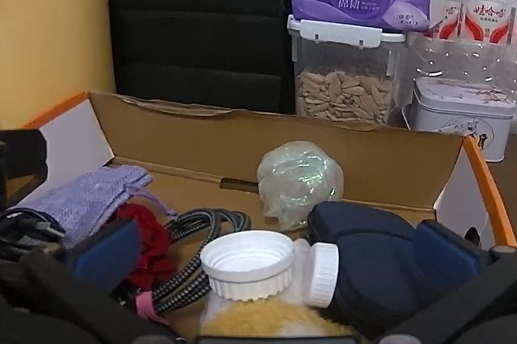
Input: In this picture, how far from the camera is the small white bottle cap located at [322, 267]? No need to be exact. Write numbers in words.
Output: one hundred seventy-three millimetres
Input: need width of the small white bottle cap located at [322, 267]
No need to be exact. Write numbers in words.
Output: fifteen millimetres
